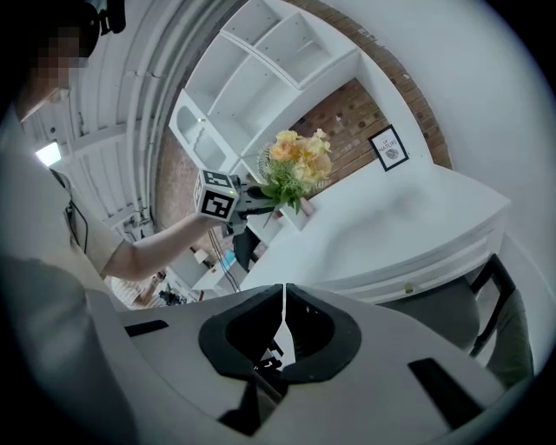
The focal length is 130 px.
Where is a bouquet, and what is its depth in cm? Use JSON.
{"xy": [296, 166], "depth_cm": 20.2}
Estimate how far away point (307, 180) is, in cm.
21.3
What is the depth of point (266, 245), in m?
0.853
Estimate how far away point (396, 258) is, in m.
0.222
